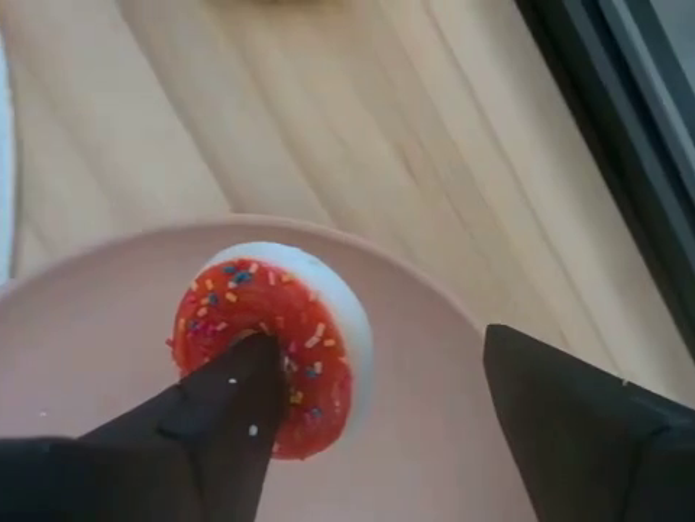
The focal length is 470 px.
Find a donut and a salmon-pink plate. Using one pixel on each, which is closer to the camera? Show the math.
Donut: pixel (265, 289), depth ≈ 9.5 cm
Salmon-pink plate: pixel (52, 360), depth ≈ 14.3 cm
Compare the depths: 9.5 < 14.3
Closer to the camera: donut
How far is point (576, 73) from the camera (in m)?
0.171
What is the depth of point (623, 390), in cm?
7.3
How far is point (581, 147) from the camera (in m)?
0.182
